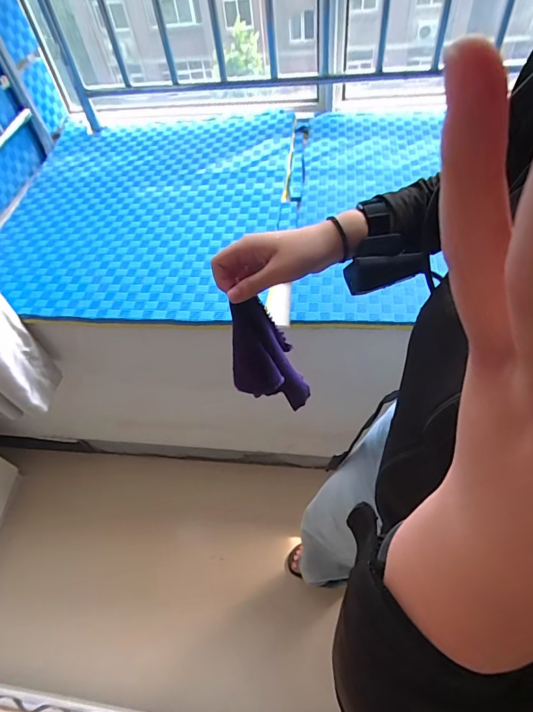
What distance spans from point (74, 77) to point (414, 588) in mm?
1554

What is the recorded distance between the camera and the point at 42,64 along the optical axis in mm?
1253

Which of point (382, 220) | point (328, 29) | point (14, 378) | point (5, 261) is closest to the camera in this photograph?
point (382, 220)

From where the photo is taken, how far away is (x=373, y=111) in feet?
3.836

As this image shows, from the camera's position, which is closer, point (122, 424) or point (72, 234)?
point (72, 234)

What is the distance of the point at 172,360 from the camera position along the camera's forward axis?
36.37 inches

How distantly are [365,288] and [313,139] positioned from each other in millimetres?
907

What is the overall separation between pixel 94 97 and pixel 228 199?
59.8cm

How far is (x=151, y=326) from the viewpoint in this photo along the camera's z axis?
0.838 meters

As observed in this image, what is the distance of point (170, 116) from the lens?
127.5cm

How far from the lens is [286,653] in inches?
43.93

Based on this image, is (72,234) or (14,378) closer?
(14,378)

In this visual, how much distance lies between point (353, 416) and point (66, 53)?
4.588ft

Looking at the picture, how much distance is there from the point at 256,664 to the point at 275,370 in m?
0.984

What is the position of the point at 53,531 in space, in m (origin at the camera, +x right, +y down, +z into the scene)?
(-0.660, 0.545, 1.312)

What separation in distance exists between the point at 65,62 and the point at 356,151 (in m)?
0.954

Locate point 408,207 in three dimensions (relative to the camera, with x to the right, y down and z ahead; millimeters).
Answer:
(131, -137, 390)

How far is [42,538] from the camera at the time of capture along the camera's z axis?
1307 millimetres

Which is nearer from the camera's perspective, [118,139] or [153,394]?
[153,394]

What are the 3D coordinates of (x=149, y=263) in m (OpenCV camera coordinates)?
(-0.256, -0.203, 0.927)

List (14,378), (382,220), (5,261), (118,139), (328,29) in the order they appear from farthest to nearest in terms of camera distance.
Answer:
(118,139) > (328,29) > (5,261) > (14,378) > (382,220)

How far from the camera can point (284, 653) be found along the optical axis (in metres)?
1.116

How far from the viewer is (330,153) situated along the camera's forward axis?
108.4 centimetres
